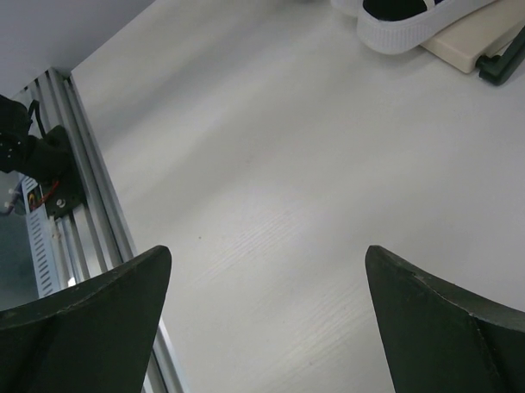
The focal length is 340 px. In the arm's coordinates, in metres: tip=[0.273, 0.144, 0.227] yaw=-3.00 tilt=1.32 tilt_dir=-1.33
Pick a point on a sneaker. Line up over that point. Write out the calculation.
Sneaker: pixel (393, 26)
Going straight down, the gripper lands at: (340, 315)
Error right in the image: about 0.090 m
Error up in the image: about 0.279 m
Image right, in the arm's axes = (cos(yaw), sin(yaw)) = (cos(-3.00), sin(-3.00)) = (-0.990, -0.141)
Image up, in the arm's axes = (-sin(yaw), cos(yaw)) = (0.141, -0.990)
Move = error right * image right + error up * image up = 0.090 * (-0.990, -0.141) + 0.279 * (0.141, -0.990) = (-0.050, -0.289) m
Goal = tip + move = (0.273, 0.144) + (-0.050, -0.289) = (0.223, -0.145) m
Length of the move = sqrt((-0.050)^2 + (-0.289)^2) = 0.293 m
Already lined up (within 0.02 m)? 0.293 >= 0.02, so no
